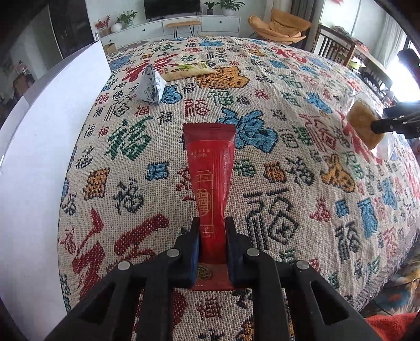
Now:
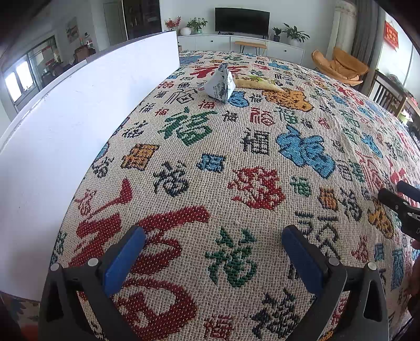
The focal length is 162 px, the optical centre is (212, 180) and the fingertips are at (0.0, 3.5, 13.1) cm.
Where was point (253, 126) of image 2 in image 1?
[189, 120]
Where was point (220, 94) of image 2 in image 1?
[152, 97]
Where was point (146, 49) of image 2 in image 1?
[77, 71]
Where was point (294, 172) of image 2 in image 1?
[235, 156]
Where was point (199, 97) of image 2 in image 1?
[133, 104]
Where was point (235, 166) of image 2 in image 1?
[178, 168]
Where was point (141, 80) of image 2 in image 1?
[79, 103]
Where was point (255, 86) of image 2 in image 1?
[186, 75]
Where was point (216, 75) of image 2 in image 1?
[144, 78]
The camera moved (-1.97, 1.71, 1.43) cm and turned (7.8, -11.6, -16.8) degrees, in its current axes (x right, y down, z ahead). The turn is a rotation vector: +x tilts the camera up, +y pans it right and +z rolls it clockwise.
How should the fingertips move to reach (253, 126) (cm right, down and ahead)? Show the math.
Same point in image 1: (189, 120)
Lens distortion: small
Without the rotation = (189, 120) rotated by (-7.8, 11.6, 16.8) degrees = (236, 145)
Disparity in y = 145 − 126 = 19 px
Pixels from centre = 145 − 180 = -35 px
Depth = (focal length × move down − pixels from centre × move ahead) ÷ disparity = (162 × 1.71 − (-35) × 1.43) ÷ 19 = (277.02 − (-50.05)) ÷ 19 = 327.07 ÷ 19 = 17.2 cm
Right of the camera ≈ 4.7 cm
Down from the camera ≈ -6.2 cm
From the fingertips = (right, down, depth) − fingertips = (4.7, -6.2, 17.2) − (0.0, 3.5, 13.1) = (4.7, -9.7, 4.1) cm
Would the fingertips close on that exact spot? no
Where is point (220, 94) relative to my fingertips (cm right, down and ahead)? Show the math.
Same point in image 1: (152, 97)
Lens distortion: too large to triangulate
Estimated depth ≈ 19.6 cm
Right of the camera ≈ 1.1 cm
Down from the camera ≈ -11.6 cm
From the fingertips = (right, down, depth) − fingertips = (1.1, -11.6, 19.6) − (0.0, 3.5, 13.1) = (1.1, -15.1, 6.5) cm
Would the fingertips close on that exact spot? no
